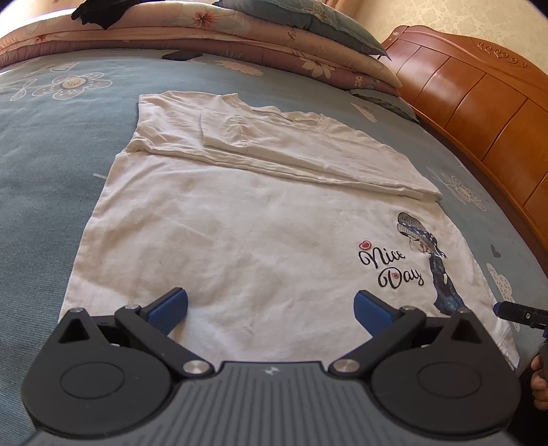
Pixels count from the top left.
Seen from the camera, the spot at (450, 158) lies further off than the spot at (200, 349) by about 64.3 cm.
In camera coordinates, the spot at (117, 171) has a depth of 19.1 cm.
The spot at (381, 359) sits 6.3 cm from the camera.
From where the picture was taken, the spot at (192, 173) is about 22.3 cm away.
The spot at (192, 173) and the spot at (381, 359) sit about 21.2 cm from each other.
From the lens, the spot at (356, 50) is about 85.2 cm away.
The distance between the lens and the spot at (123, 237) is 15.6 cm.
